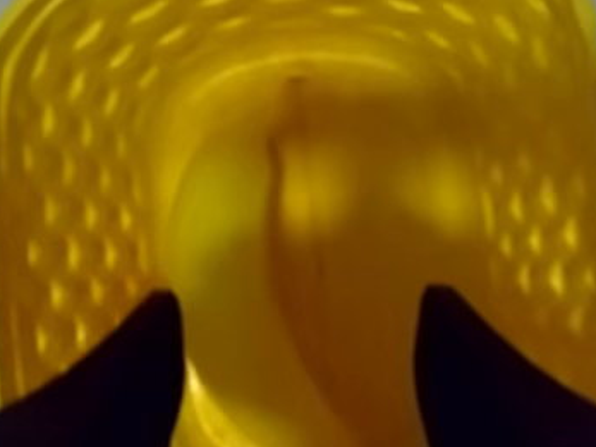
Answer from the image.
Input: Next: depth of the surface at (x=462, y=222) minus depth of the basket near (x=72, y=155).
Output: by 3.9 centimetres
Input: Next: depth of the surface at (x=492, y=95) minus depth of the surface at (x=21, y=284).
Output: by 4.2 centimetres
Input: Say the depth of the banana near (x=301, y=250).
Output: That's 27.0 centimetres.
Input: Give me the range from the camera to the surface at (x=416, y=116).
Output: 26.9 centimetres or so.
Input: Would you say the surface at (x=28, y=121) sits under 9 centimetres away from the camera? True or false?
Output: false
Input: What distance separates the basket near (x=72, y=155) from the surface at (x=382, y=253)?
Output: roughly 12.6 centimetres
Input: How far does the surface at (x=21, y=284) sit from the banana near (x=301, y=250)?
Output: Straight line: 11.7 centimetres.
